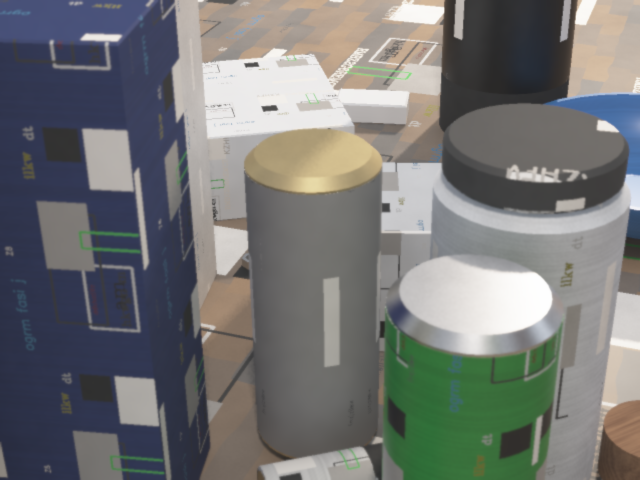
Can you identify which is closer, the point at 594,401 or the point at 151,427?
the point at 151,427

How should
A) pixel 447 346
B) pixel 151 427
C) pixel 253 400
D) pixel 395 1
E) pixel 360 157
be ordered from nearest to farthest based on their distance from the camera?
pixel 447 346
pixel 151 427
pixel 360 157
pixel 253 400
pixel 395 1

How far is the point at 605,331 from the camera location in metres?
0.396

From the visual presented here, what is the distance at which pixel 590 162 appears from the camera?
36.3 cm

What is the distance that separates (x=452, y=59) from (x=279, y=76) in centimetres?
11.8

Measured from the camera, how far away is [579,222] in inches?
14.31

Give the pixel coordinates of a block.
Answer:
(375, 106)

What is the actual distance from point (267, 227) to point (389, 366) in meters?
0.098

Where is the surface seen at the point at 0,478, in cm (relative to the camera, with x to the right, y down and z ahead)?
(-11.9, 8.9, 40.4)

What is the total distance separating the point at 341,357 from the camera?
43.0 centimetres

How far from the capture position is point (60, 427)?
388 millimetres

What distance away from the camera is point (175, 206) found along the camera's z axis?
0.387m

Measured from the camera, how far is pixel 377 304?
436 mm

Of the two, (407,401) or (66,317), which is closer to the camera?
(407,401)

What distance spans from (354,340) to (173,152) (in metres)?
0.108

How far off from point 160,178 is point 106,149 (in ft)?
0.124

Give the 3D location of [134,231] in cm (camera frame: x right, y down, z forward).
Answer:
(-5.9, -0.3, 34.3)

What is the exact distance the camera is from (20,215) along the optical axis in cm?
34.6
